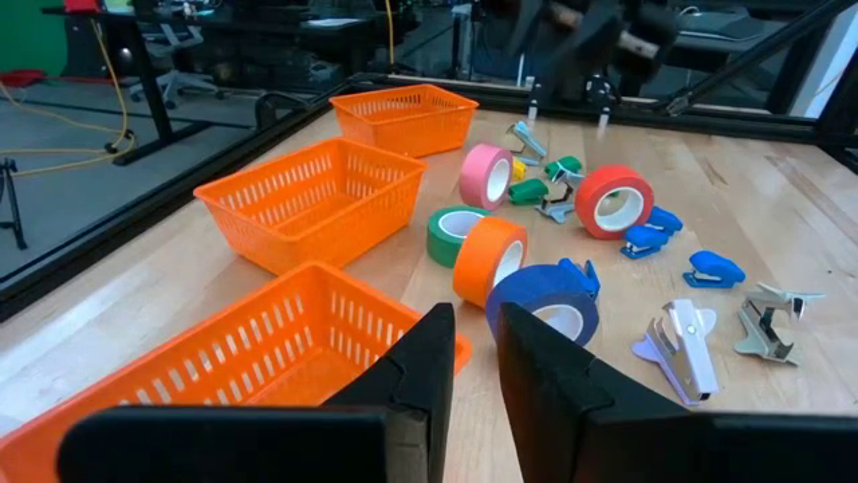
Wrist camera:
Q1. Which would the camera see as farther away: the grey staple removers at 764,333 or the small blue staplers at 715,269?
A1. small blue staplers

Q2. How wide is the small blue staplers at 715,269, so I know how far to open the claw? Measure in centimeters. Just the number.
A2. 2.7

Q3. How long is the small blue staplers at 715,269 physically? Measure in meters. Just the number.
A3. 0.038

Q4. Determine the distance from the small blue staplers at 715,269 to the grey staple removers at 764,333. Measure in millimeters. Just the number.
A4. 61

